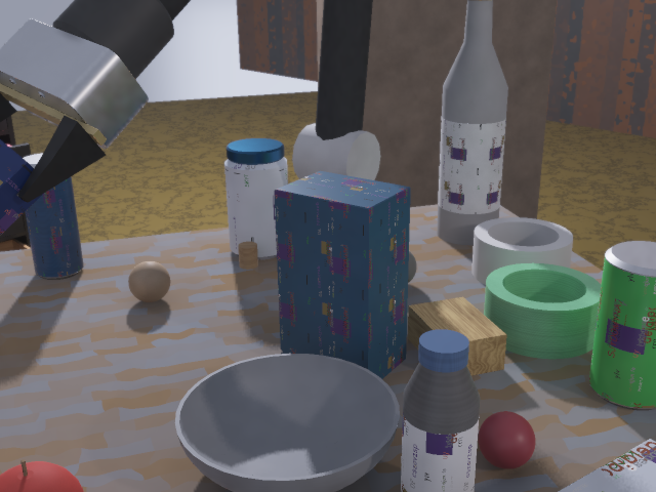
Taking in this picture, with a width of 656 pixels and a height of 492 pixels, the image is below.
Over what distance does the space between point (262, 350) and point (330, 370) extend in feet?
0.39

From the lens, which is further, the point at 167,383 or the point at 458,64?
the point at 458,64

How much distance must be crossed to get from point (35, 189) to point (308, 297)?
0.792ft

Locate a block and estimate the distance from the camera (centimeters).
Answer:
(465,323), 68.9 centimeters

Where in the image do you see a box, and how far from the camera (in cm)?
[343,269], 62.4 cm

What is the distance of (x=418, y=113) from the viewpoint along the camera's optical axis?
186.1cm

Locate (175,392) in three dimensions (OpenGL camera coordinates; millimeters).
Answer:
(-128, -122, -655)

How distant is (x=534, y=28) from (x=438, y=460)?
1.59 m

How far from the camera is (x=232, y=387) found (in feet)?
2.00

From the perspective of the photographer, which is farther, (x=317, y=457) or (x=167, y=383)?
(x=167, y=383)

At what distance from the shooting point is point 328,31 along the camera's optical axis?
2.689ft

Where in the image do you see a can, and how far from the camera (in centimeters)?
(54, 231), 85.0 centimeters

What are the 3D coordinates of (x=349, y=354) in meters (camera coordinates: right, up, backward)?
(0.017, -0.090, -0.649)

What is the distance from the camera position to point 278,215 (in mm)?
645

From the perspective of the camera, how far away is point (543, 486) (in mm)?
538

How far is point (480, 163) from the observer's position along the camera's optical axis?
3.009ft

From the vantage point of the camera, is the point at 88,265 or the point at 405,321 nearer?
the point at 405,321

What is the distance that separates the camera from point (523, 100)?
1927mm

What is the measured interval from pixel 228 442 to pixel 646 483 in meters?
0.29

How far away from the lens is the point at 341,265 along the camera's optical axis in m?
0.62
